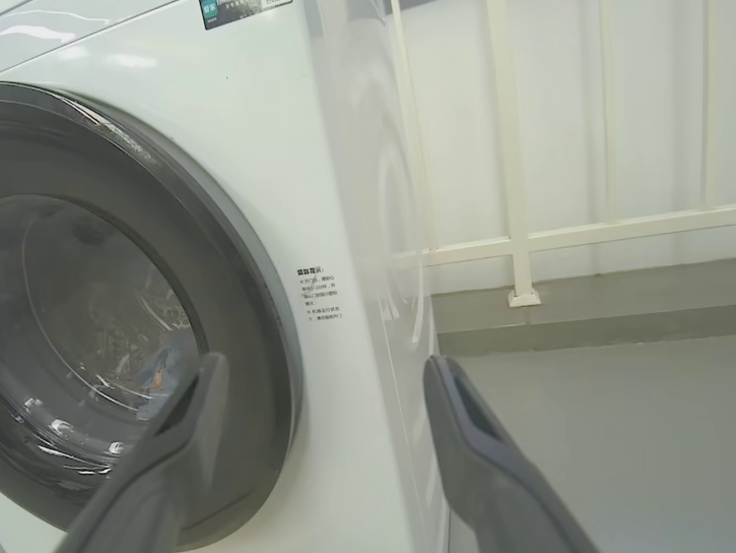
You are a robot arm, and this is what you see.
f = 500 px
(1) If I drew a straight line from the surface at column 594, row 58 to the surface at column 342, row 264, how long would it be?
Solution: 92.8 centimetres.
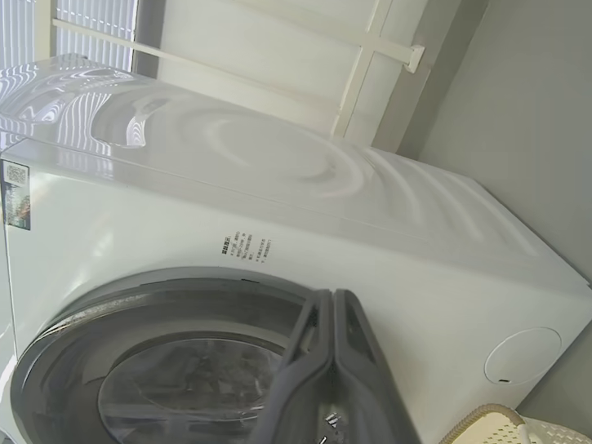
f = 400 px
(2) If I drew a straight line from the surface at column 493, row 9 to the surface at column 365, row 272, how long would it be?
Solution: 84.3 centimetres.
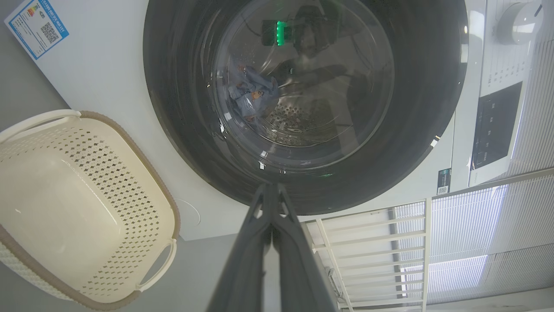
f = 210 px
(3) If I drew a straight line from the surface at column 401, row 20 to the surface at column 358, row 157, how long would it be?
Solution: 21.3 centimetres.
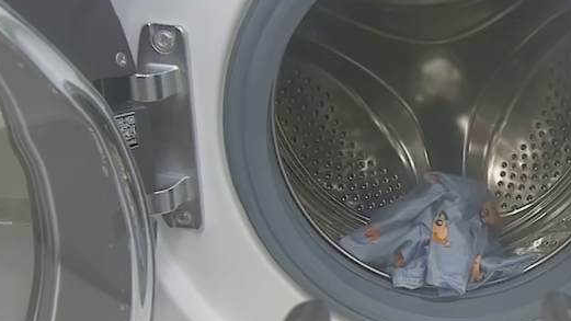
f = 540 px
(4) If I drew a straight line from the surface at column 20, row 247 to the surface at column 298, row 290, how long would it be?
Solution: 19.5 centimetres.
